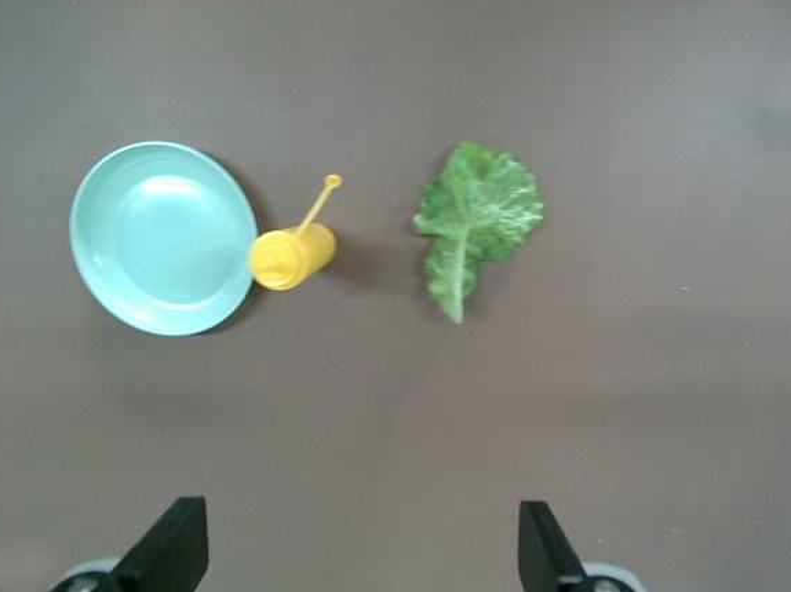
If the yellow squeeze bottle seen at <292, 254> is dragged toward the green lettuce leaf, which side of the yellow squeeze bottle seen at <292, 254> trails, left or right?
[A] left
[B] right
A
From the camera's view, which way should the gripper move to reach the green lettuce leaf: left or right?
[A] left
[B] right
B
